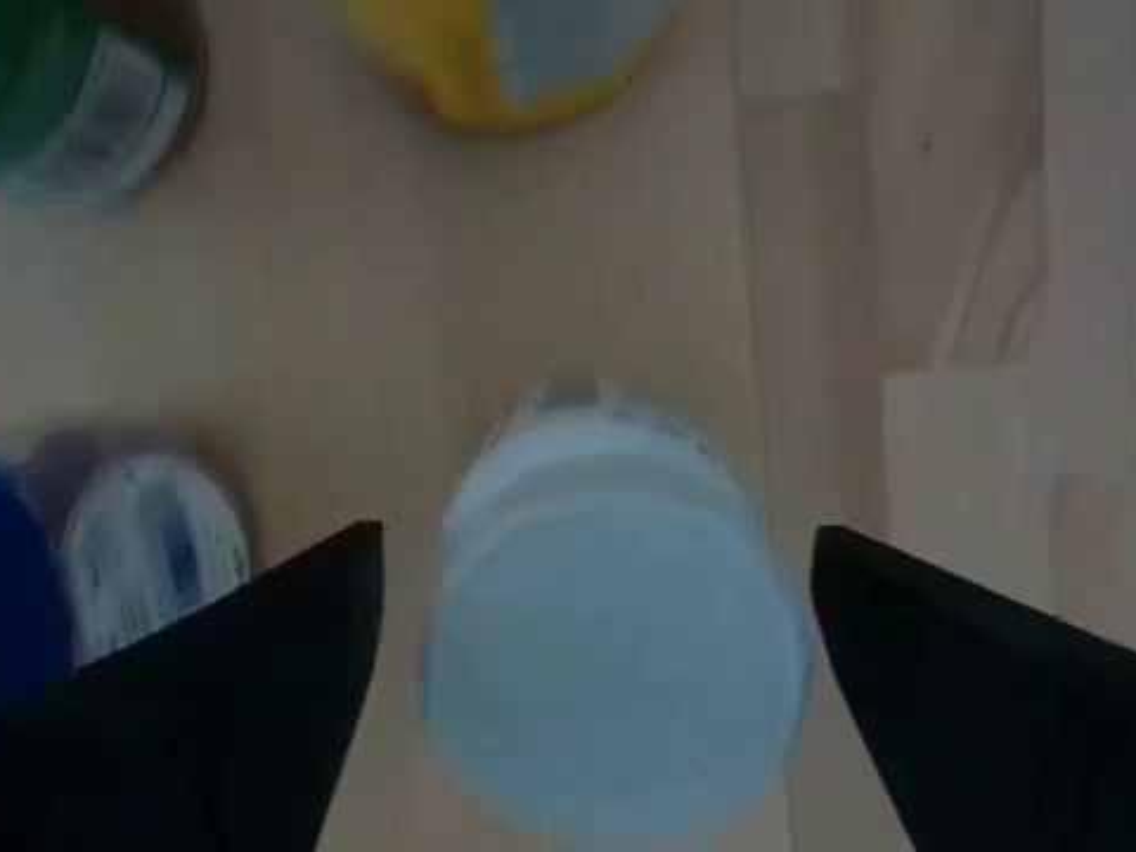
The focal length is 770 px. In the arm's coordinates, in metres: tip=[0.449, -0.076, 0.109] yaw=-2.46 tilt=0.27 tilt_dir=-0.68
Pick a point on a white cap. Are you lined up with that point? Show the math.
White cap: pixel (618, 661)
Going straight down, the gripper lands at: (613, 566)
Gap right in the picture ≈ -0.001 m
Gap up in the picture ≈ -0.004 m
Picture right, in the arm's axes = (cos(yaw), sin(yaw)) = (cos(-2.46), sin(-2.46)) = (-0.777, -0.630)
Picture up, in the arm's axes = (-sin(yaw), cos(yaw)) = (0.630, -0.777)
Move = gap right · picture right + gap up · picture up = -0.001 · (-0.777, -0.630) + (-0.004) · (0.630, -0.777) = (-0.002, 0.004) m
New position = tip + move = (0.449, -0.076) + (-0.002, 0.004) = (0.447, -0.072) m
Distance to move = √((-0.002)² + 0.004²) = 0.004 m
Lined up (within 0.02 m)? 0.004 < 0.02, so yes
